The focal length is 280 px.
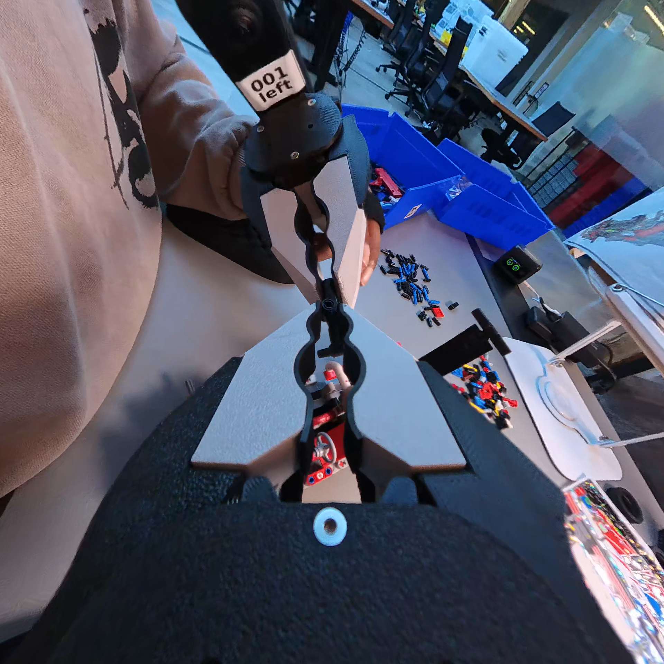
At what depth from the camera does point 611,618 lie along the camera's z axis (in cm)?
28.7

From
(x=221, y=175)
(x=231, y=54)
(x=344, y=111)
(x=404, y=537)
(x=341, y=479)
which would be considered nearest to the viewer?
(x=404, y=537)

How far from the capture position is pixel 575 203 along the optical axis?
4189mm

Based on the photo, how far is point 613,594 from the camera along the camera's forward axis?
300 millimetres

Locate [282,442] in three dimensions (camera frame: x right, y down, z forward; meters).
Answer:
(-0.012, 0.027, 0.068)

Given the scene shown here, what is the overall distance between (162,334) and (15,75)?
0.175 m

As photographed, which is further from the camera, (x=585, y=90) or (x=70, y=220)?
(x=585, y=90)

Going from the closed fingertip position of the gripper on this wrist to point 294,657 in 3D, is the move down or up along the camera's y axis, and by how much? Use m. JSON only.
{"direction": "down", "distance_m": 0.058}

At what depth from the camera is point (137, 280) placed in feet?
0.767

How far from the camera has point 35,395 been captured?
0.468 feet

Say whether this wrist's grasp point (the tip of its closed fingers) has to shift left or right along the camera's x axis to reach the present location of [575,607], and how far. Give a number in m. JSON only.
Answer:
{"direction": "right", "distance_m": 0.038}

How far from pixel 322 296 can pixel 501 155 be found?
4184mm

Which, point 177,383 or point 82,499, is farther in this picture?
point 177,383

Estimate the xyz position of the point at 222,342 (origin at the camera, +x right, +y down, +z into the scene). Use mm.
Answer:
(-107, 11, 271)

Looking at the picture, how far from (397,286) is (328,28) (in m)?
3.098

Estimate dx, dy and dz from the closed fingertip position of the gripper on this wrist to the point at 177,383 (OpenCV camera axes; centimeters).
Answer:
(-13.0, 5.8, 8.3)

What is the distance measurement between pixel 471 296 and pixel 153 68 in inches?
21.37

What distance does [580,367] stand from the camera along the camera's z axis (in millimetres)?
730

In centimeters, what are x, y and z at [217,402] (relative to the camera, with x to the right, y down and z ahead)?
(-3.2, 2.0, 7.9)

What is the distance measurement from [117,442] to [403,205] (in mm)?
475

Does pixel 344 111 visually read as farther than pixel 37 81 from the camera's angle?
Yes

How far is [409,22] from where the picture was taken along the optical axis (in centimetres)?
420.5

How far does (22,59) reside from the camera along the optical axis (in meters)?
0.118

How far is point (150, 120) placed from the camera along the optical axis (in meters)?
0.277

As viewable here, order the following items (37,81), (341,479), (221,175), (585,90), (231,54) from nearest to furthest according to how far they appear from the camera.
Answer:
(37,81) < (231,54) < (341,479) < (221,175) < (585,90)

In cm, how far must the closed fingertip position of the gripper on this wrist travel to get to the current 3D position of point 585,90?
656.7

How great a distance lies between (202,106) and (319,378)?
11.49 inches
